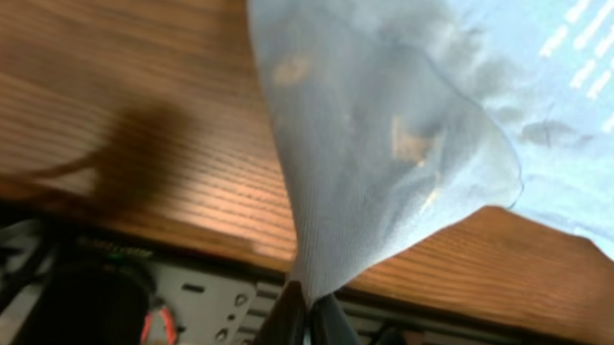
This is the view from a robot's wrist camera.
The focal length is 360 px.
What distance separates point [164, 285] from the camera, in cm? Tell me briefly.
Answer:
25.1 centimetres, roughly.
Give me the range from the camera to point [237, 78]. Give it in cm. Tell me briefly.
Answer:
The camera is 22.1 centimetres from point [237, 78].
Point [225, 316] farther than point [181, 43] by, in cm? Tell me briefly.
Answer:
Point [225, 316] sits 6.9 centimetres further back.
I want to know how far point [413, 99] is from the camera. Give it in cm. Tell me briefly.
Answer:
Approximately 24.9 centimetres.
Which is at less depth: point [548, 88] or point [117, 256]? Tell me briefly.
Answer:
That would be point [117, 256].
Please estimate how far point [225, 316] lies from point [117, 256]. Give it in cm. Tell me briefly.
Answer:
That's roughly 9.4 centimetres.
